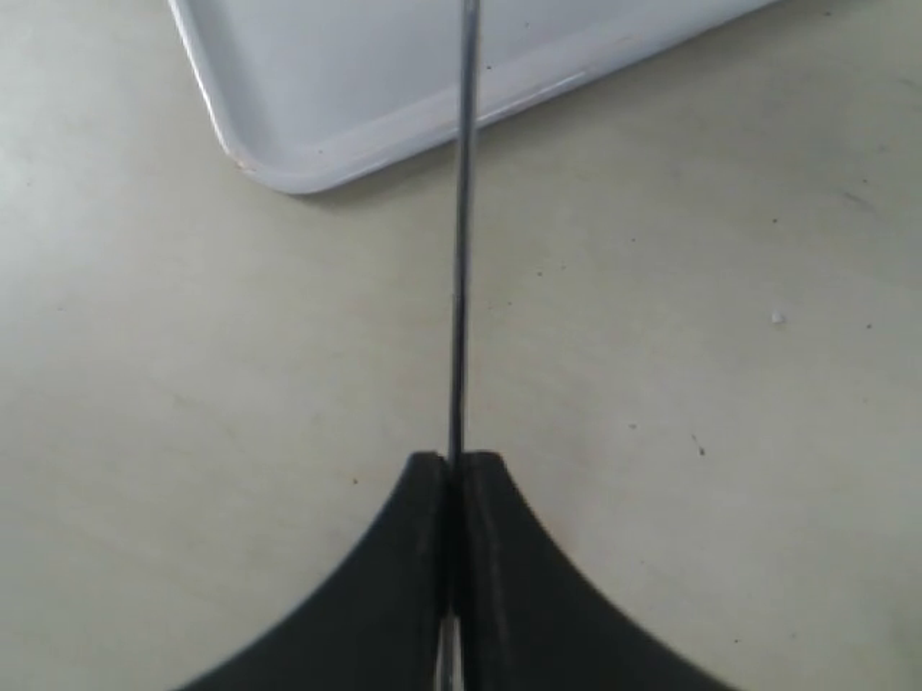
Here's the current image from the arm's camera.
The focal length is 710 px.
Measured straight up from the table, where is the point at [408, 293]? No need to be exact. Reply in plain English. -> It's 0 mm up.
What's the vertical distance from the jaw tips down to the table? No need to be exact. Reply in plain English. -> The drop is 114 mm.
